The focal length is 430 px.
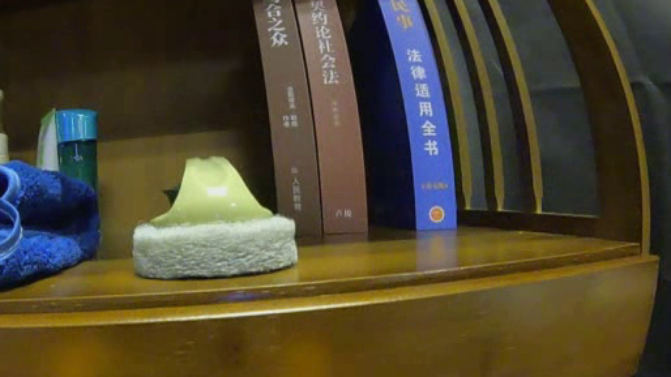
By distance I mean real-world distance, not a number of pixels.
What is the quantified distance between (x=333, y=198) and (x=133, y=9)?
0.388 metres

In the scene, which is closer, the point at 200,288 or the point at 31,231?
the point at 200,288

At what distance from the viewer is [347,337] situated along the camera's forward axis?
0.438ft

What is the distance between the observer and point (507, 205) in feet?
1.202

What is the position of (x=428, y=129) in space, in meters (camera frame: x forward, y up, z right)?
(0.363, 0.059, 0.082)

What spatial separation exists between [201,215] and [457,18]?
349 millimetres

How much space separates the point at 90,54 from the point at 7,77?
0.113m

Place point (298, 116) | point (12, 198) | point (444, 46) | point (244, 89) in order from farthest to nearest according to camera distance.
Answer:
point (244, 89), point (444, 46), point (298, 116), point (12, 198)

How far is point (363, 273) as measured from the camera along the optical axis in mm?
160

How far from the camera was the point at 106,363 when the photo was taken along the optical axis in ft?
0.350

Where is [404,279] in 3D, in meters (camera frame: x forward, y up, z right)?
(0.156, -0.037, 0.027)

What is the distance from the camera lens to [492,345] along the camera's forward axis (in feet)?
0.503

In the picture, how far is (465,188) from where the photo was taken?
409 millimetres

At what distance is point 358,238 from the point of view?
31.0 centimetres

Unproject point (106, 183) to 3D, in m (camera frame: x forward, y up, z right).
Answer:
(0.437, 0.014, -0.256)

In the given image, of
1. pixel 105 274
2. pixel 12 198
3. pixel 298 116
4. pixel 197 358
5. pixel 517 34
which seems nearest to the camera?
pixel 197 358

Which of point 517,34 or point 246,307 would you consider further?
point 517,34

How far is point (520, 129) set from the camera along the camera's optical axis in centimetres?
32.5

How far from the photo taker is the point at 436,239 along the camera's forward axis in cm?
27.9

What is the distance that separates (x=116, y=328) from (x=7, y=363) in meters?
0.043

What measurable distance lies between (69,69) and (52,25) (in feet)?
0.285

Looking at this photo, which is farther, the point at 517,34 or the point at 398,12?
the point at 517,34

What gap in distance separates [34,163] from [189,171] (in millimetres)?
353
